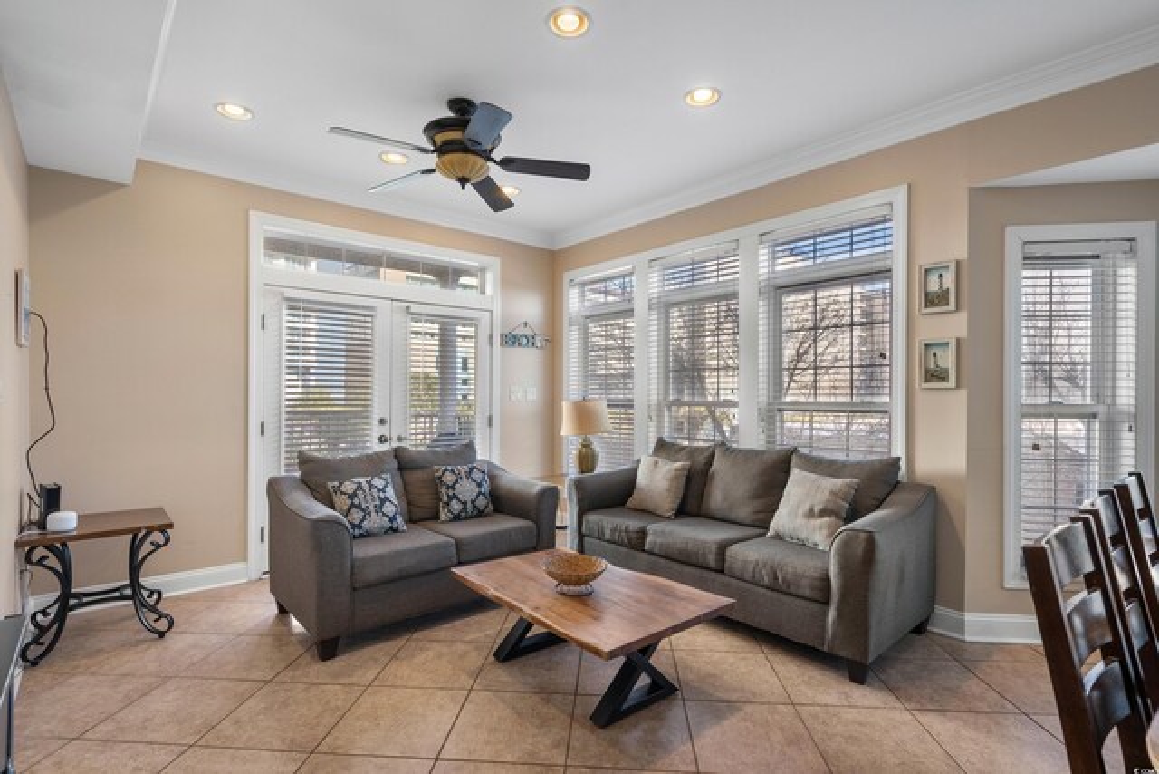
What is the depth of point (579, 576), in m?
2.449
